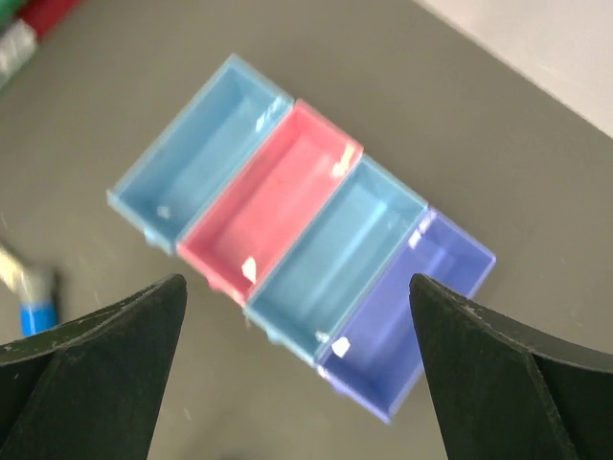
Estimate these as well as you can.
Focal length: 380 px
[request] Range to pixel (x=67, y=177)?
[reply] 40 centimeters or so.
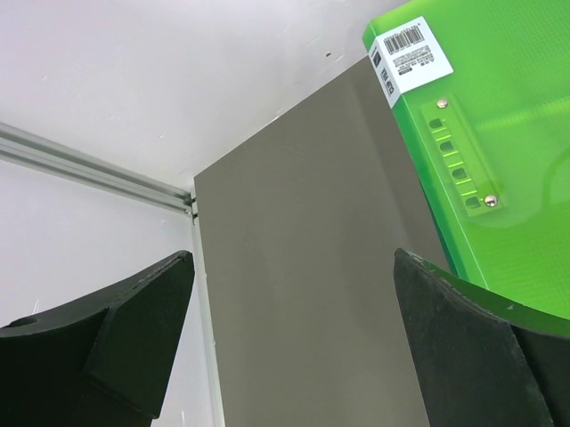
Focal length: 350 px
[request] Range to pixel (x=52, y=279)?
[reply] 40 centimeters or so.
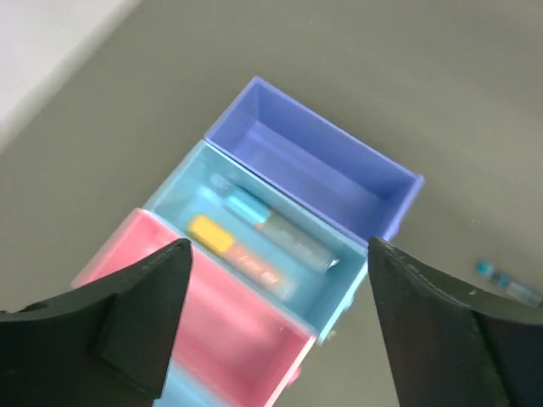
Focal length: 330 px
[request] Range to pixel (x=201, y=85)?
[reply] 37 centimeters or so.
